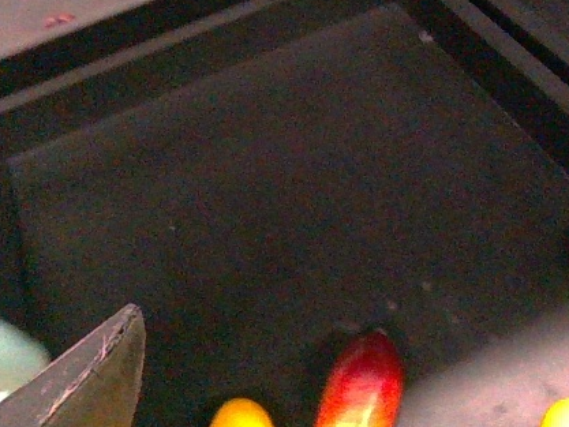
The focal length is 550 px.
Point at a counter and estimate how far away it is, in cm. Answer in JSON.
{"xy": [240, 173], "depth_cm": 64.0}
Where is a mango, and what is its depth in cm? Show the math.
Position in the image: (360, 404)
Endpoints: (321, 398), (396, 419)
Size in pixels = sqrt((396 - 321)^2 + (419 - 398)^2) = 78 px
Physical size ≈ 6.0 cm
Depth = focal length * physical size / size in pixels = 550 * 6.0 / 78 = 42.3 cm
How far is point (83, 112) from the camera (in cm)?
71.1
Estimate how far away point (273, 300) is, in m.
0.533
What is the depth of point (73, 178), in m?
0.674
